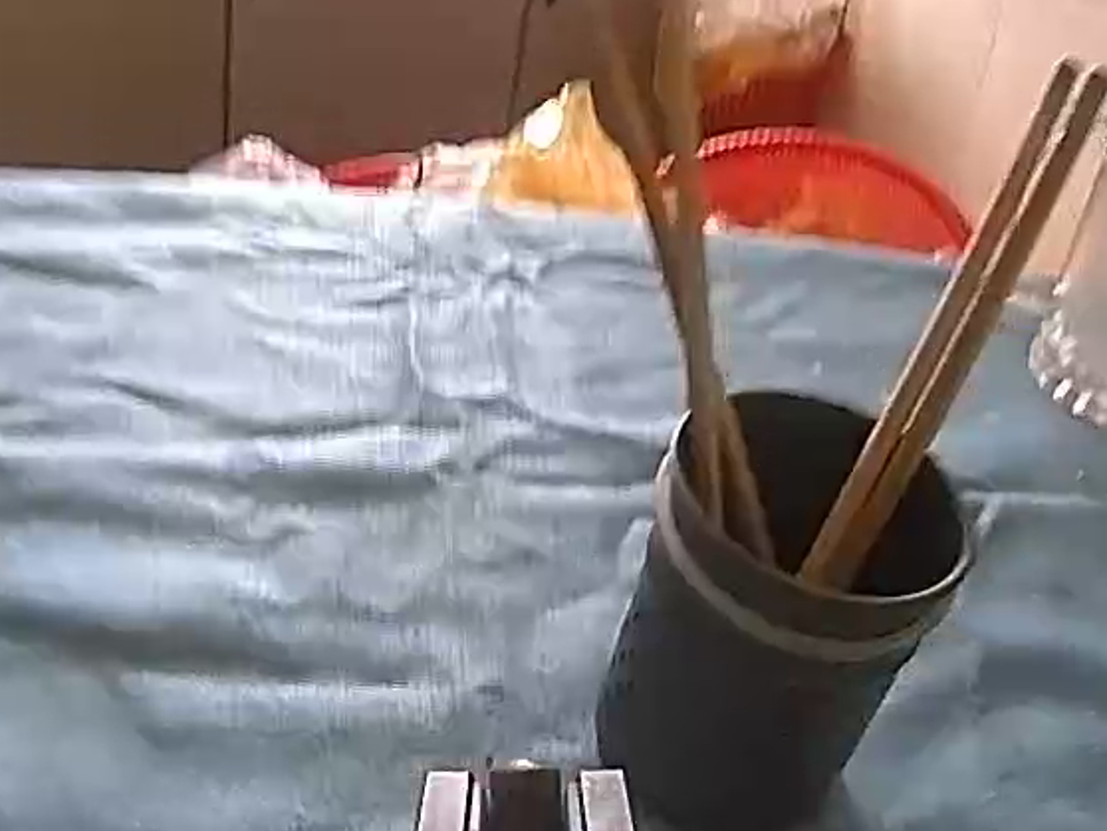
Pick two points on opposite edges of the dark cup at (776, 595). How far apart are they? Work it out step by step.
Physical size ≈ 12.4 cm
Edges: (665, 817), (866, 417)
Size in the image = √((866 - 665)² + (817 - 417)²) = 448 px
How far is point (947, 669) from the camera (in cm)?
40.3
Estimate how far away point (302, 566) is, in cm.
39.4
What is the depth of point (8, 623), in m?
0.351
